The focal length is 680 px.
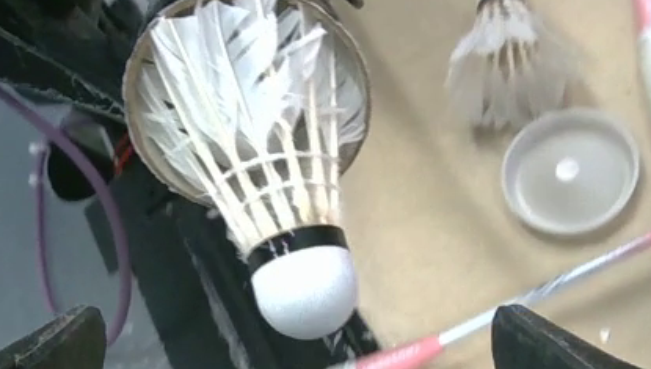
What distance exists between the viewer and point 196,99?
0.572 feet

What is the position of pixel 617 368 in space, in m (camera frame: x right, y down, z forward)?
(0.045, 0.028, 0.104)

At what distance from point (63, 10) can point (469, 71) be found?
201 millimetres

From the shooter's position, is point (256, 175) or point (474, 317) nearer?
point (256, 175)

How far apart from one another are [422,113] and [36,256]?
317 mm

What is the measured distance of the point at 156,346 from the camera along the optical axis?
437mm

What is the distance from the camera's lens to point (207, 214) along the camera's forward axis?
1.501ft

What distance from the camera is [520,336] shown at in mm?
128

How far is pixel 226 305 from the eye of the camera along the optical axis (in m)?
0.424

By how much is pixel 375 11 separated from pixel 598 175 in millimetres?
184

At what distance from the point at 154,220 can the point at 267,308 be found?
327 mm

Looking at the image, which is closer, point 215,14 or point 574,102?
point 215,14

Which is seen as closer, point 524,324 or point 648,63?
point 524,324

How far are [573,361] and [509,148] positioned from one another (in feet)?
0.892

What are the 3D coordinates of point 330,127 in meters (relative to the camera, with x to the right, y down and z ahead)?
(0.001, -0.014, 0.179)

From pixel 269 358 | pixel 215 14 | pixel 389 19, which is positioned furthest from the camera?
pixel 389 19

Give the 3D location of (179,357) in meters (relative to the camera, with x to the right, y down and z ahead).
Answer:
(-0.094, 0.111, 0.426)

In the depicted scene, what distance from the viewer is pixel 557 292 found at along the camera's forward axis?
0.339 m

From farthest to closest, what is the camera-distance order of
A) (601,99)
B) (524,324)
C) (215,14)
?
(601,99) → (215,14) → (524,324)

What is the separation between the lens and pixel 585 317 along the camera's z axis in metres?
0.330

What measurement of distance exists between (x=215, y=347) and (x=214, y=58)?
0.280 m

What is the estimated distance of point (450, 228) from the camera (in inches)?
14.93

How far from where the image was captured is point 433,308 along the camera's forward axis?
1.207ft
